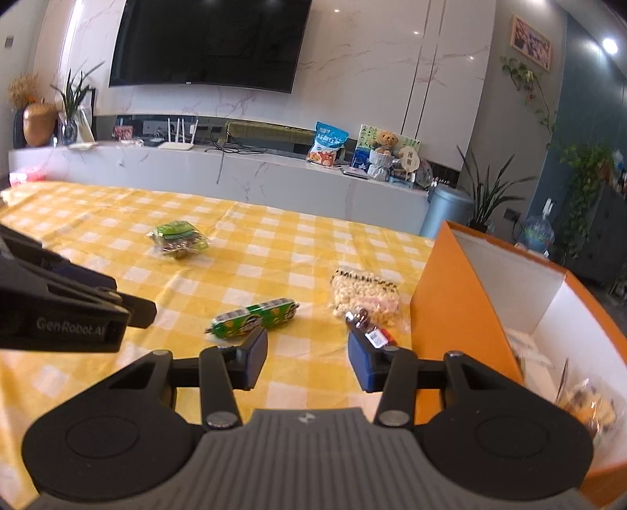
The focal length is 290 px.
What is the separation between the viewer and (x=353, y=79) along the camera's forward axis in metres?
1.474

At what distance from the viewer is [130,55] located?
4.013ft

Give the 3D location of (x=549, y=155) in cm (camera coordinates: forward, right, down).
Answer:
(158.8, 188.2, -85.3)

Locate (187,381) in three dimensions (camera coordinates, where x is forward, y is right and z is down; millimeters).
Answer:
(83, -39, 37)

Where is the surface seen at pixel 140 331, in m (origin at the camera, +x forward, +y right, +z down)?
(0.233, -0.154, 0.061)

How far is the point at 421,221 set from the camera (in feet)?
5.346

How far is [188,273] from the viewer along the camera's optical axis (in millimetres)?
326

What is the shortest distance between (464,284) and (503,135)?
6.869ft

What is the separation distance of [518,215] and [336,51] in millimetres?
1790

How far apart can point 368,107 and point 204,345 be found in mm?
1721

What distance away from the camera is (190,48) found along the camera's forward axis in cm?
125.7

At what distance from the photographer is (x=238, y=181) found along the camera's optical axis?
59.76 inches

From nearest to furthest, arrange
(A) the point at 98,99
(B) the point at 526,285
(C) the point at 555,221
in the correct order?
(B) the point at 526,285, (A) the point at 98,99, (C) the point at 555,221

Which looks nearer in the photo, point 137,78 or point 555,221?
point 137,78

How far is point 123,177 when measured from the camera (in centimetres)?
146.1

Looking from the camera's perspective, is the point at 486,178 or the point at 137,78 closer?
the point at 137,78

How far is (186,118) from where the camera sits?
60.52 inches

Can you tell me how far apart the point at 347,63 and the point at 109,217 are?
1600 mm

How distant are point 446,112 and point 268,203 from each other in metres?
1.275

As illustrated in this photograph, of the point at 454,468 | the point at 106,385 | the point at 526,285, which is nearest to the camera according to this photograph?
the point at 454,468

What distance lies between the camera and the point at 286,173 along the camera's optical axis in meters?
1.509

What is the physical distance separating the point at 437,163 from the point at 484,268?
166.7cm
